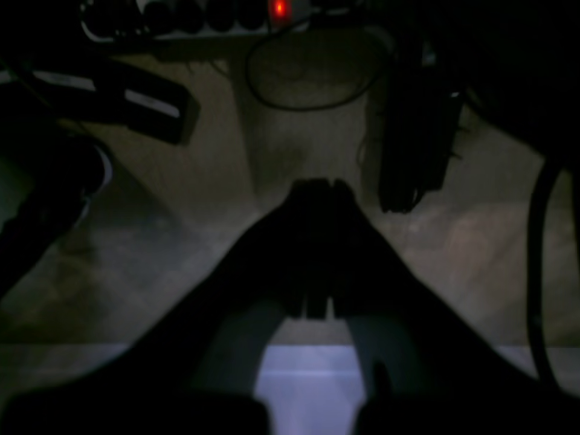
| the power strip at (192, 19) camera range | 460 mm. |
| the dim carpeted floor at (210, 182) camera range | 731 mm. |
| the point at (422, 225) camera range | 776 mm. |
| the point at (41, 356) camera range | 1144 mm. |
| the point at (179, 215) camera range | 804 mm. |
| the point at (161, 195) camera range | 773 mm. |
